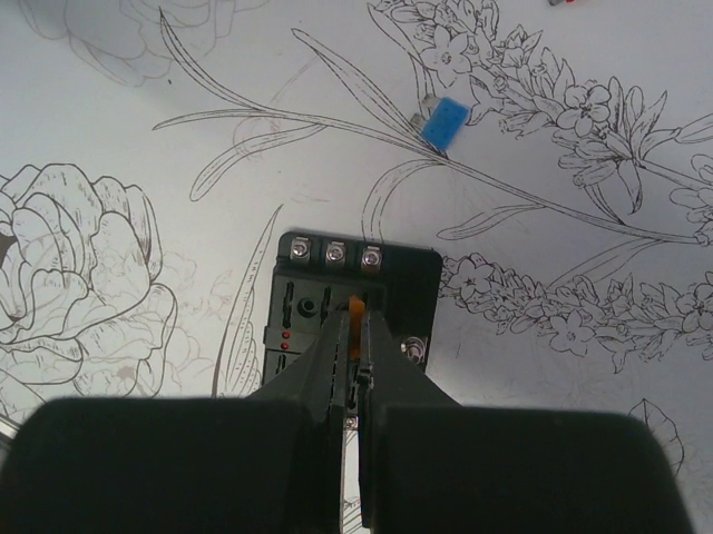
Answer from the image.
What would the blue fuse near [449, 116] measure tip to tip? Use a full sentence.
The longest measurement of the blue fuse near [449, 116] is around 2.0 centimeters.
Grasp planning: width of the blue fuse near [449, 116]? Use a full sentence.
The breadth of the blue fuse near [449, 116] is about 1.2 centimeters.
